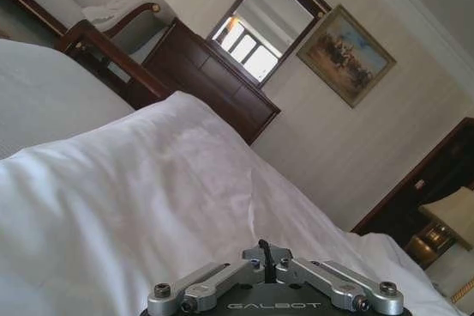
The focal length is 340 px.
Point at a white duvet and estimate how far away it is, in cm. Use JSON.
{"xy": [93, 217], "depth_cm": 30.7}
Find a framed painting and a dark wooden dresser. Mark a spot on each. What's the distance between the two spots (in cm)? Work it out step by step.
Framed painting: pixel (342, 52), depth ≈ 330.6 cm
Dark wooden dresser: pixel (182, 60), depth ≈ 284.0 cm
Difference in the image plane ≈ 150.2 cm
Depth difference = 330.6 − 284.0 = 46.6 cm
Distance = √(difference in the image plane² + depth difference²) = √(150.2² + 46.6²) = 157.3 cm
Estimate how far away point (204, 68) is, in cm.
286.6
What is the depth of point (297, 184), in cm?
364.7
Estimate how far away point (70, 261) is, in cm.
24.8
